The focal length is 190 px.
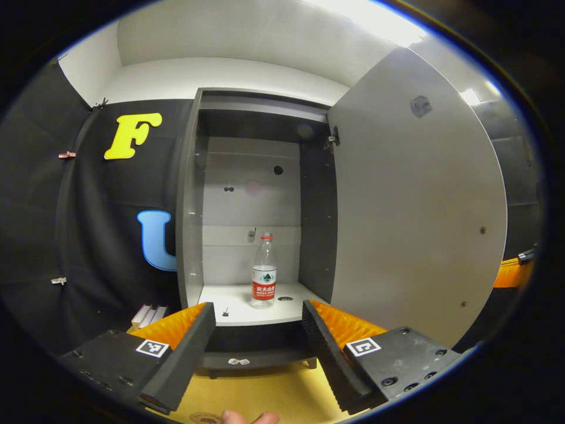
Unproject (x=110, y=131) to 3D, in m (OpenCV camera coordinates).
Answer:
(-0.863, -0.495, 0.576)

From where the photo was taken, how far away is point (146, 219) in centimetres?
65.0

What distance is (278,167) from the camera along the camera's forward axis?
70.5 cm

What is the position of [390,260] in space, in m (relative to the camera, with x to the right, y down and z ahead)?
(0.191, 0.093, 0.280)

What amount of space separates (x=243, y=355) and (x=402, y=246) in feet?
1.76

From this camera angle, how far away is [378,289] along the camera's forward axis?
0.29 meters

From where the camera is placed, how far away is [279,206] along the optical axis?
69.5 cm

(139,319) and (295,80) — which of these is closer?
(139,319)

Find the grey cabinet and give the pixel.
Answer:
[190, 236]

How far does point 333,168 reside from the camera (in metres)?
0.48

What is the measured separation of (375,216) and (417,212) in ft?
0.32

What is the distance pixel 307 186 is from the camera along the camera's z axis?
0.66 metres

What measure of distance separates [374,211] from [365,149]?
5.71 inches

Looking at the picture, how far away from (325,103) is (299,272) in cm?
65.4

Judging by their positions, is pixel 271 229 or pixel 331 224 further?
pixel 271 229

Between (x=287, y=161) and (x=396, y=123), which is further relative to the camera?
(x=287, y=161)

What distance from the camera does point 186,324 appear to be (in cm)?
9.4

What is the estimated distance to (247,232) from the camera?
64.5cm

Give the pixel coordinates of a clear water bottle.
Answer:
(263, 271)
